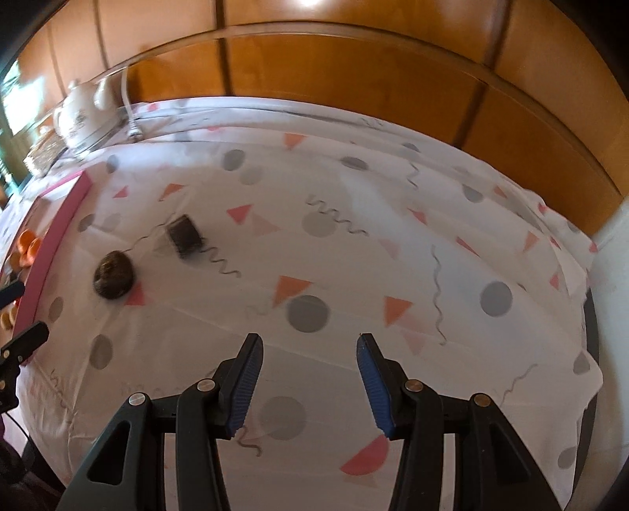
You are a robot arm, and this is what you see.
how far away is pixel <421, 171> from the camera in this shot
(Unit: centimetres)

21.9

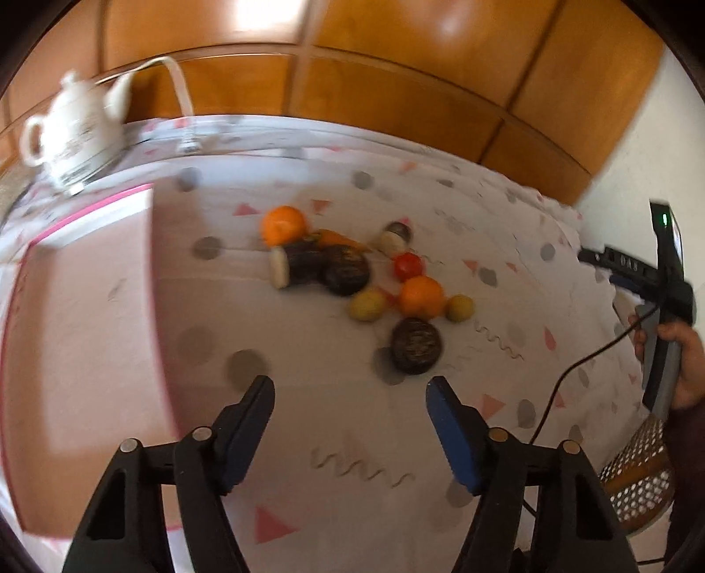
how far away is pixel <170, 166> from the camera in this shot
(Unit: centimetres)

23.3

